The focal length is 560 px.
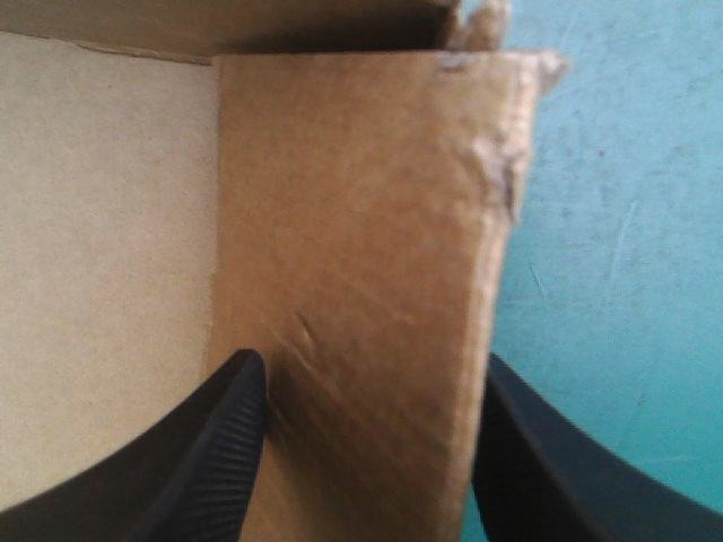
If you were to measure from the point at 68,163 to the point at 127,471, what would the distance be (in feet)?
0.43

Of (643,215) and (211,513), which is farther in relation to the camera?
(643,215)

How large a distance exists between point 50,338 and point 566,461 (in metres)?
0.17

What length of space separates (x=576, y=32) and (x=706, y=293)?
0.09m

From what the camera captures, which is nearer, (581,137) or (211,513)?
(211,513)

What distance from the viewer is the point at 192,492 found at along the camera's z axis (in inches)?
2.95

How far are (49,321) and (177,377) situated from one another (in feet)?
0.15

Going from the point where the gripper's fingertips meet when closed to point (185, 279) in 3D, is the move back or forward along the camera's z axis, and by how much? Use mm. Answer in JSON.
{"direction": "forward", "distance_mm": 60}

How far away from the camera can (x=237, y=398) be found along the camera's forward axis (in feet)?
0.32

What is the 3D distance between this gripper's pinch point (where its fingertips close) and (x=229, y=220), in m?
0.07

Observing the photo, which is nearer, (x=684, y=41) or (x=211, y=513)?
(x=211, y=513)

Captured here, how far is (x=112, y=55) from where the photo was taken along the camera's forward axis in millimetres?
169

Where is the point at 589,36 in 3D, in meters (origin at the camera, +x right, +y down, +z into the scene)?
(0.066, -0.060, 0.161)

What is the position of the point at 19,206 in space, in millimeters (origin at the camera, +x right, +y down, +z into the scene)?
(-109, -12, 180)

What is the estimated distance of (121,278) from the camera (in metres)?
0.18

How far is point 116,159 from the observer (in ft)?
0.57

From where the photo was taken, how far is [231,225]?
6.49 inches

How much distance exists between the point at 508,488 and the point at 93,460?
16.2cm

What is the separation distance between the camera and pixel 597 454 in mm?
81

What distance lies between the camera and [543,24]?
6.35 inches

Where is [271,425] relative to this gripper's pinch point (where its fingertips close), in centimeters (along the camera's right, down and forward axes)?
(-2.3, 1.2, 1.5)

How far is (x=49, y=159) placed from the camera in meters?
0.18

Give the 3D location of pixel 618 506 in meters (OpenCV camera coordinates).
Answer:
(0.031, 0.031, 0.067)

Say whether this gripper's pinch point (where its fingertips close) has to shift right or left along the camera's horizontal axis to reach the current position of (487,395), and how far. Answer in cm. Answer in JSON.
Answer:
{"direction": "right", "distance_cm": 2.2}

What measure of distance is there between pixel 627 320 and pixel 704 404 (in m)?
0.04
